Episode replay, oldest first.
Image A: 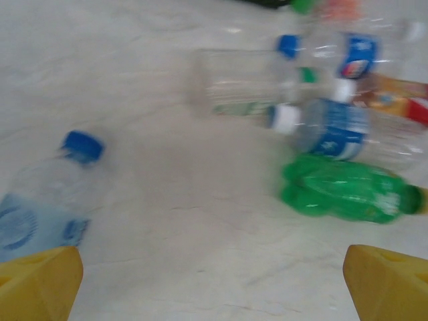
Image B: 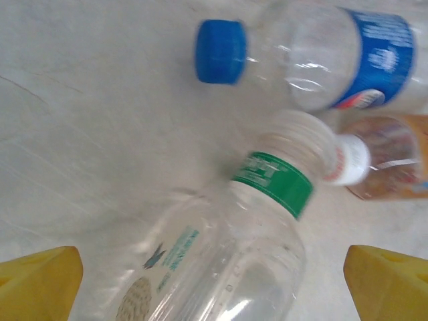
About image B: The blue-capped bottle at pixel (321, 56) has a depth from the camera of 126 mm.
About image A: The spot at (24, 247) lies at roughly 171 mm from the camera.
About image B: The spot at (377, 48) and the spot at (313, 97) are 38 mm apart.
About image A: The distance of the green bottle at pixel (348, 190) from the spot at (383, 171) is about 47 mm.
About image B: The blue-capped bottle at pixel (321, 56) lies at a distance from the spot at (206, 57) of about 56 mm.
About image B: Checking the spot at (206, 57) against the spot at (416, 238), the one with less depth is the spot at (206, 57).
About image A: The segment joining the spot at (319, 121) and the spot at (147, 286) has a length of 221 mm.
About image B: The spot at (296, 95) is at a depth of 137 mm.
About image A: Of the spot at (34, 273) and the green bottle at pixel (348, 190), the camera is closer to the spot at (34, 273).
